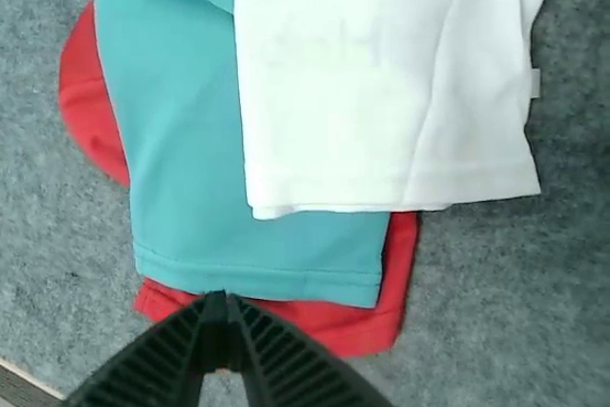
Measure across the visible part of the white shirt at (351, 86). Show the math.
True size: about 13.4 cm
Opposite edges: (239, 86), (531, 86)
Size in pixels = 531 - 239 = 292 px
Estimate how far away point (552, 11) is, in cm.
23.7
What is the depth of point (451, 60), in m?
0.21
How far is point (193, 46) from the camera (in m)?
0.21
